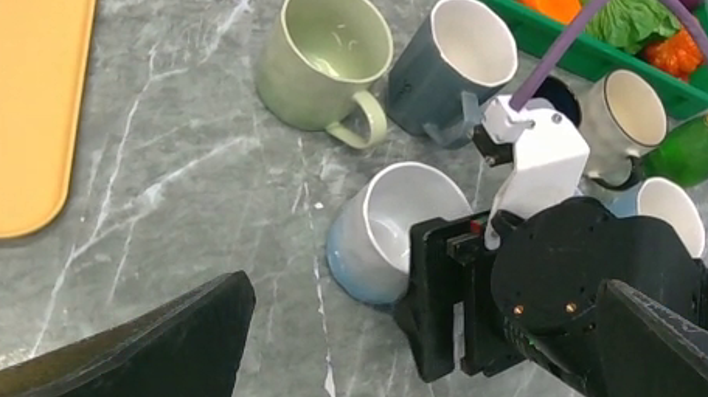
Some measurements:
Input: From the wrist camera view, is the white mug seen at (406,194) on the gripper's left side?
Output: Yes
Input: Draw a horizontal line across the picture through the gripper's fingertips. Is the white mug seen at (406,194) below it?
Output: No
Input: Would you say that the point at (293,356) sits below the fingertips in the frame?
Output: Yes
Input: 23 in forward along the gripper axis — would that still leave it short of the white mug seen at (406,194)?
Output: No
